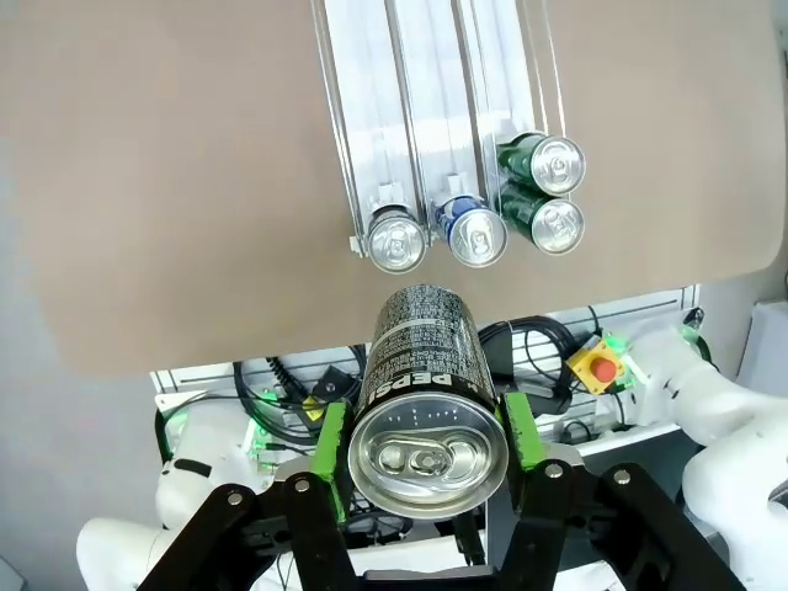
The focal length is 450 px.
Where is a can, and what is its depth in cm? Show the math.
Position in the image: (474, 230)
Edges: (449, 245), (497, 215)
Span in the image = sqrt((497 - 449)**2 + (245 - 215)**2) = 57 px
True span ~ 4.9 cm
Distance = focal length * true span / span in the image = 450 * 4.9 / 57 = 38.7 cm
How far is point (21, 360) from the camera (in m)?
1.531
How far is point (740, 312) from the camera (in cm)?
161.6
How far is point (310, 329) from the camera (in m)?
0.556
